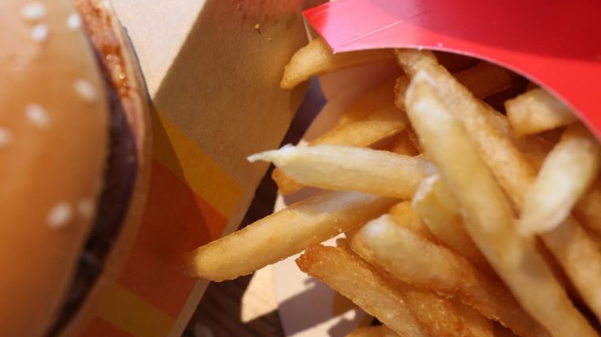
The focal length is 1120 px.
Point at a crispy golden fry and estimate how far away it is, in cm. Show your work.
Location: (284, 234)
Edge pixels: (187, 270), (391, 199)
Span in the image = √((391 - 187)² + (270 - 199)²) = 216 px
Physical span ≈ 5.0 cm
Depth = focal length · physical span / span in the image = 1120 · 5.0 / 216 = 25.9 cm
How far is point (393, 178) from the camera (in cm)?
24.7
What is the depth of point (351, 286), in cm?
25.7
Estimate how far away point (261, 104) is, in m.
0.299
